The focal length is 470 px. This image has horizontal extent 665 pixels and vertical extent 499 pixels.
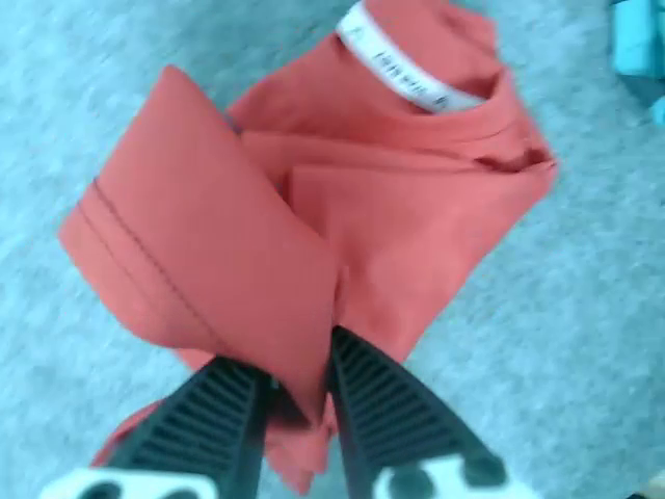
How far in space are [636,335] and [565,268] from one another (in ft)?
0.148

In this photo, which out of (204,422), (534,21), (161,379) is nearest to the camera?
(204,422)

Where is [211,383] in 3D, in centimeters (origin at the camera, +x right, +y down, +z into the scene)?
(-2.4, 2.9, 10.0)

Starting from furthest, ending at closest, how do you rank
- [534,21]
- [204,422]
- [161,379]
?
[161,379]
[534,21]
[204,422]

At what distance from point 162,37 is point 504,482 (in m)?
0.169

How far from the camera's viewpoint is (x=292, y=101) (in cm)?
17.2

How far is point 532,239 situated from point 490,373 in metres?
0.061

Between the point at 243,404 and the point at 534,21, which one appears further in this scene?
the point at 534,21

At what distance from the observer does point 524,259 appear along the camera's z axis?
0.183 m

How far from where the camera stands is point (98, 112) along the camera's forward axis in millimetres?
178

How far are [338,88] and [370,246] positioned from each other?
0.189ft

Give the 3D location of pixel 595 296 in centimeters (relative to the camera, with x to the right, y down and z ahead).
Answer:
(10.8, 2.0, 18.9)

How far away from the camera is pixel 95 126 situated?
0.590ft

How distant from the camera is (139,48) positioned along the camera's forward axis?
0.171 meters

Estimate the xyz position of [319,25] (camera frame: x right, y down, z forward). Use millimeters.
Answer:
(-1, -78, 169)

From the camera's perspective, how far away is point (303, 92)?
0.561 feet

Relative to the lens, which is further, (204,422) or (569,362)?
(569,362)

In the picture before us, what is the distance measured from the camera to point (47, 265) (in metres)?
0.196

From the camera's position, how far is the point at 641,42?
0.154 metres

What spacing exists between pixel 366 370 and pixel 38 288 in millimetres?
160

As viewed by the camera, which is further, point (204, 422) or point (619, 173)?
point (619, 173)

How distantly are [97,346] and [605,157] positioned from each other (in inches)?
8.49

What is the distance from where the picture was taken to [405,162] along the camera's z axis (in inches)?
6.31
